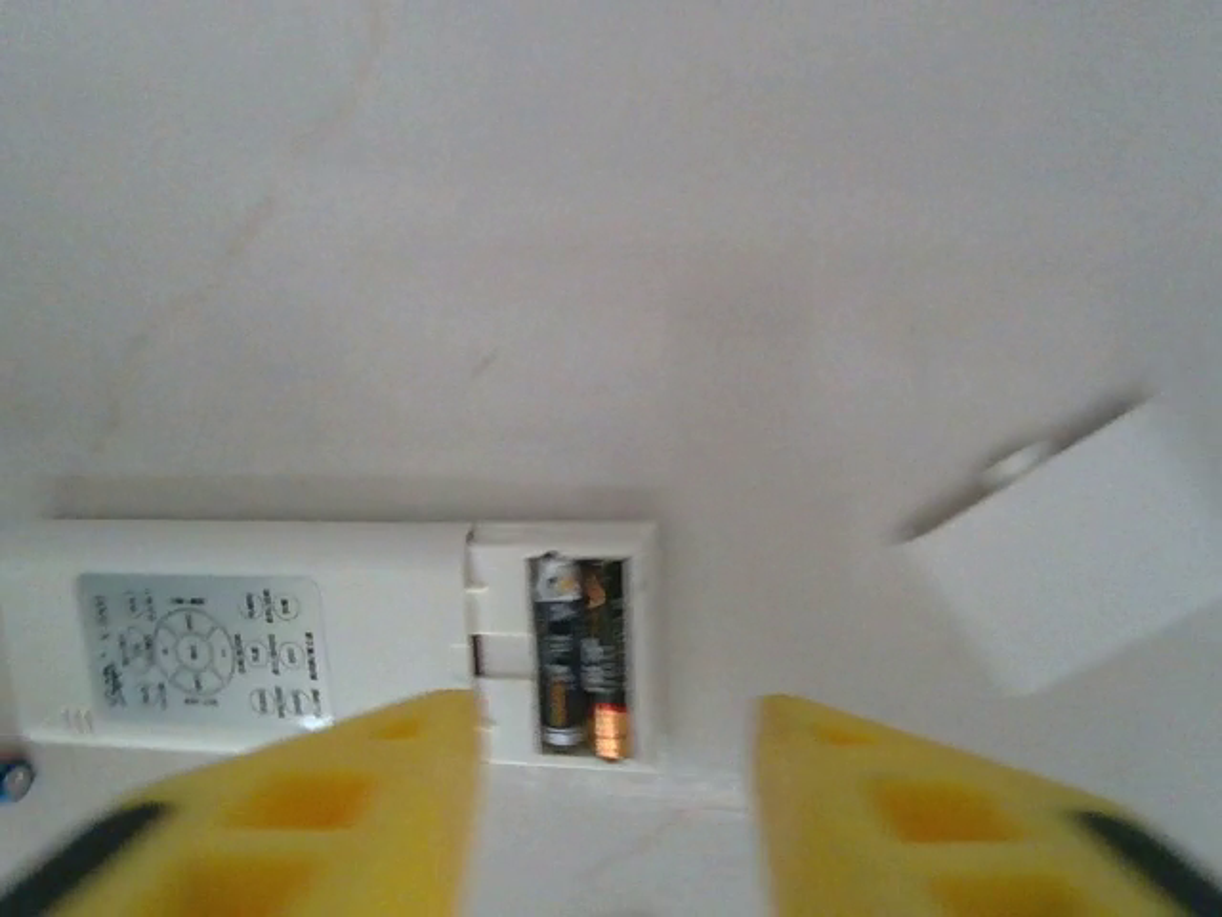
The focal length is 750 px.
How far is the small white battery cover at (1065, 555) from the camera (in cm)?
14.0
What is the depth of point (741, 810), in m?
0.170
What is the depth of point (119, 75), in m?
0.168
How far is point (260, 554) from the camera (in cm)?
16.2
